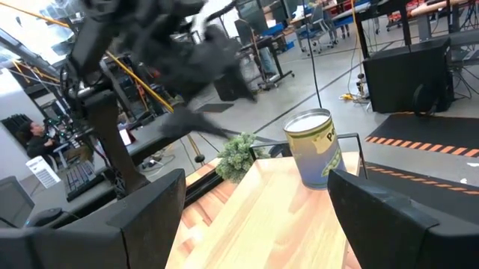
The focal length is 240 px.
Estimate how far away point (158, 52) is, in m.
0.315
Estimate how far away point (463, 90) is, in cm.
211.8
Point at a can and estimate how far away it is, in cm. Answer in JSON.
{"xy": [308, 128], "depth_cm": 30.9}
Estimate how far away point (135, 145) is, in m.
1.036
